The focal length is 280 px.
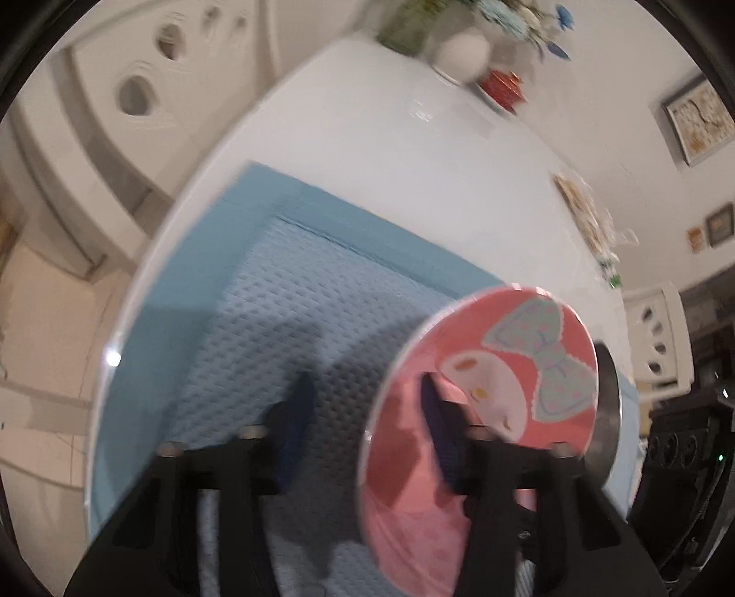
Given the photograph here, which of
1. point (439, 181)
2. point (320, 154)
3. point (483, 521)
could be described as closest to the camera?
point (483, 521)

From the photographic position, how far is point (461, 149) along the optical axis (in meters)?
0.290

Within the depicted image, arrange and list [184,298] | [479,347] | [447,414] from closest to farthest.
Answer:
[447,414]
[184,298]
[479,347]

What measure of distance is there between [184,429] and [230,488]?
0.062 meters

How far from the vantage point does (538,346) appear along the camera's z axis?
5.01 inches

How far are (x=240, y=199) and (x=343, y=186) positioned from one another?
78 mm

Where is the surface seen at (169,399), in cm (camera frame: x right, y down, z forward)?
(-8.5, 4.0, 9.7)

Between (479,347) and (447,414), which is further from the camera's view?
(479,347)

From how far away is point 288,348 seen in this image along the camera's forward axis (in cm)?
12.9

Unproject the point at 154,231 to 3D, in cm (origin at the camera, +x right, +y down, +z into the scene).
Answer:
(-17.7, -6.4, 18.4)

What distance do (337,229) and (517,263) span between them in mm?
194

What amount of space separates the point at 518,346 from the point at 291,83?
303mm

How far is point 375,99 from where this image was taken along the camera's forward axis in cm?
25.6

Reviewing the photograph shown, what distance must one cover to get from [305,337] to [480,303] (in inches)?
3.20

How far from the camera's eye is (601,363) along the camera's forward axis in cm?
16.3

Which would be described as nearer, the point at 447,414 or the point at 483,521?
the point at 483,521

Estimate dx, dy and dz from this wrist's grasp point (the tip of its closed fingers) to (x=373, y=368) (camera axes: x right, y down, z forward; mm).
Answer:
(5, -3, 13)

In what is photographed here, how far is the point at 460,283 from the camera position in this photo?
187 millimetres

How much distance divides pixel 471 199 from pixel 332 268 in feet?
0.603

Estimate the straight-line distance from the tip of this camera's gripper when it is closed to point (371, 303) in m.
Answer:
0.044

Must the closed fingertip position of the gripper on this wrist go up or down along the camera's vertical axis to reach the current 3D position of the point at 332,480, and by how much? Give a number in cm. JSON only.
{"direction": "down", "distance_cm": 4.9}

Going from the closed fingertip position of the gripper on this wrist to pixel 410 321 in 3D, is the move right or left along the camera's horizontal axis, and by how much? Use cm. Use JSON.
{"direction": "right", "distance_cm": 2.7}

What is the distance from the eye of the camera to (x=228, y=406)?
0.357 ft

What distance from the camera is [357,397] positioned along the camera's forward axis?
13.5 cm

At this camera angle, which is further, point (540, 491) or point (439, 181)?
point (439, 181)

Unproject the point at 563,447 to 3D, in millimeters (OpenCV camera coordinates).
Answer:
(62, 44, 64)

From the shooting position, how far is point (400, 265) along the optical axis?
0.556ft
